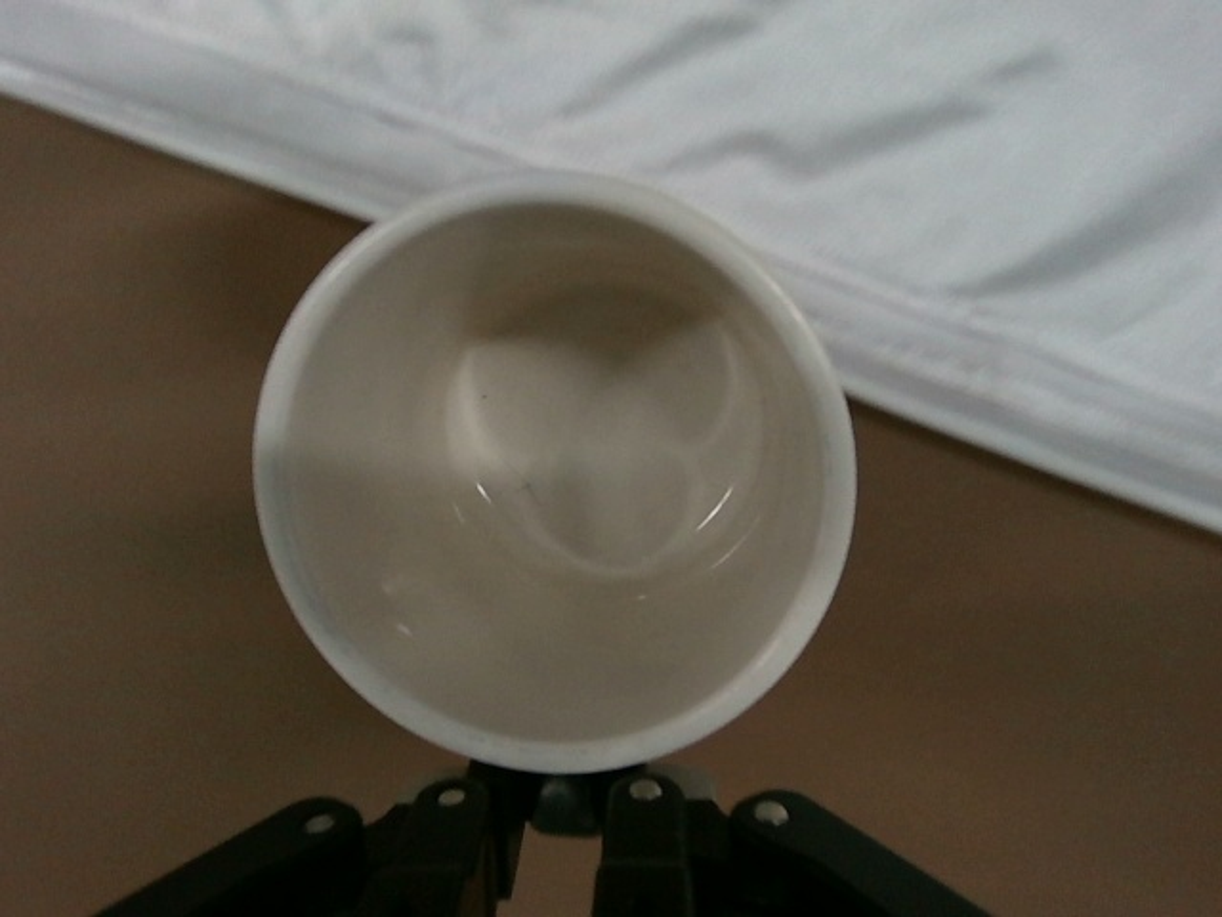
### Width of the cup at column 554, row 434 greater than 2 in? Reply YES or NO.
YES.

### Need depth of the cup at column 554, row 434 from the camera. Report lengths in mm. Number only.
198

